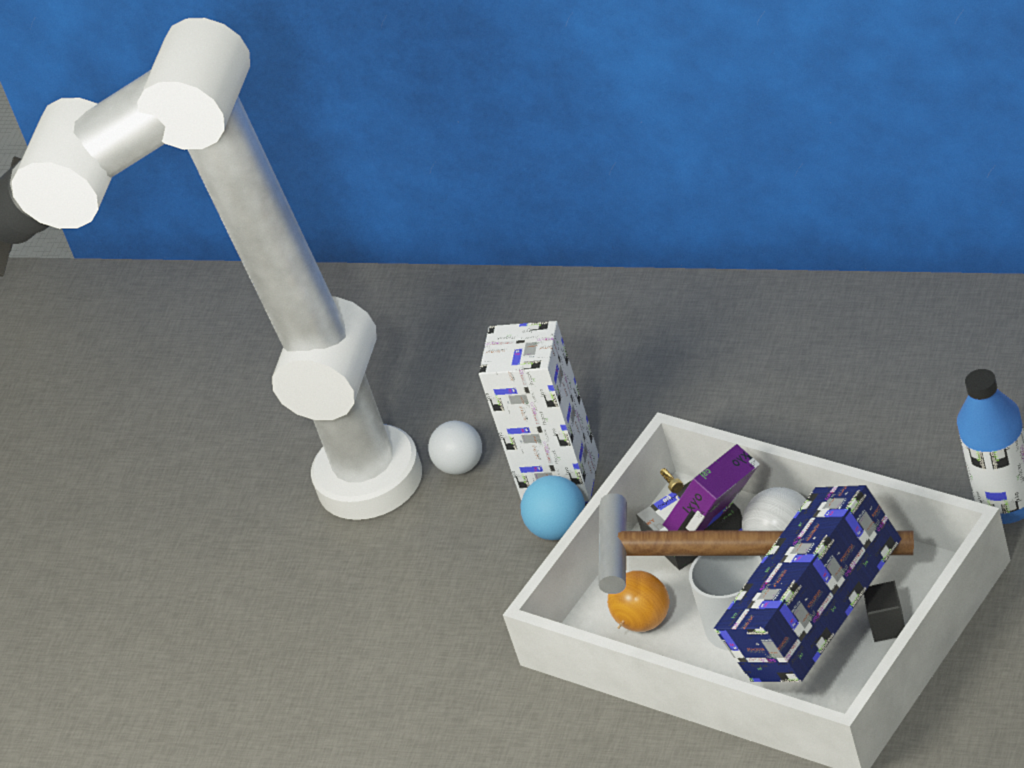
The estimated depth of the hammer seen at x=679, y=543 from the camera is 3.95 m.
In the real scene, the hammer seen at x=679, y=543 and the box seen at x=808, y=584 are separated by 0.16 m, point to point.
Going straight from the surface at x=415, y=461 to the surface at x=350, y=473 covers 0.07 m.
